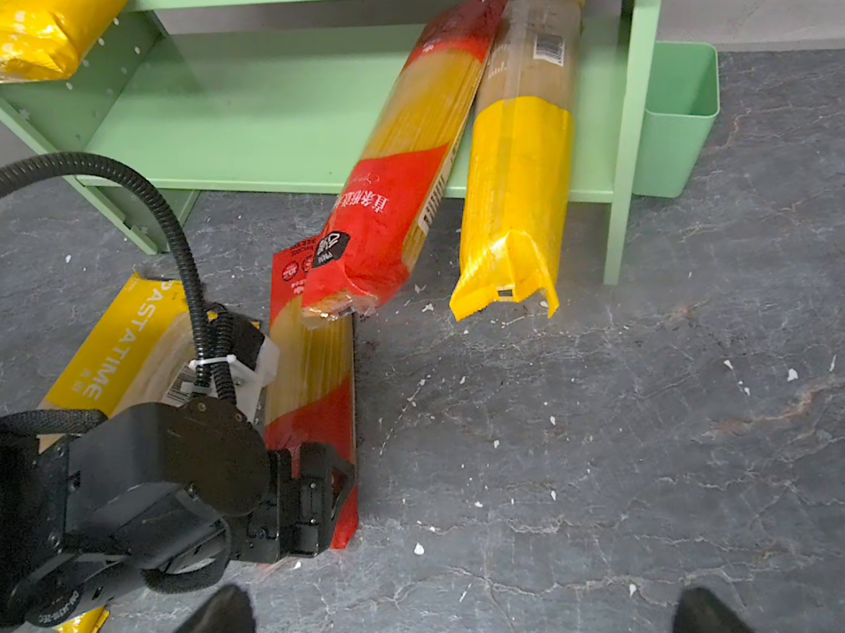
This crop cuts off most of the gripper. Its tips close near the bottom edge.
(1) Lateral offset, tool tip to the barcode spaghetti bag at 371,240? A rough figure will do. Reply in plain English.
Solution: The horizontal offset in the image from the tool tip to the barcode spaghetti bag at 371,240 is 67 mm to the left.
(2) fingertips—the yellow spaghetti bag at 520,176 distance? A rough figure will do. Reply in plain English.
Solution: Distance from the claw tips to the yellow spaghetti bag at 520,176 is estimated at 276 mm.
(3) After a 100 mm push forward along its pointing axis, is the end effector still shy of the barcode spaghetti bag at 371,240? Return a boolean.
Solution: true
